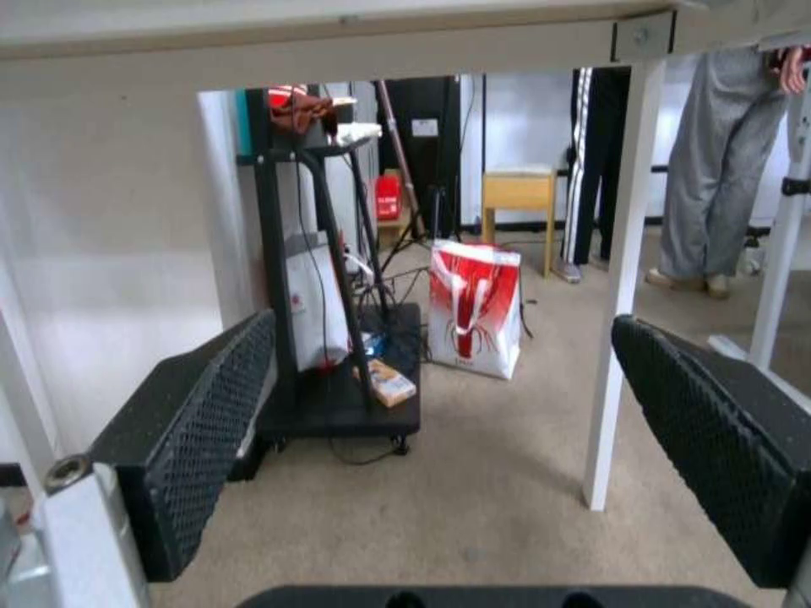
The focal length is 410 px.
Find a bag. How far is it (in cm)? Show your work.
Location: (474, 313)
Edge pixels: (429, 308), (518, 311)
Size in pixels = √((518 - 429)² + (311 - 308)²) = 89 px
True size ≈ 29.1 cm
Distance = focal length · true size / size in pixels = 410 · 29.1 / 89 = 134.1 cm
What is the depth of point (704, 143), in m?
1.70
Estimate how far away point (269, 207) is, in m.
0.96
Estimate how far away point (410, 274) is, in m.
2.15
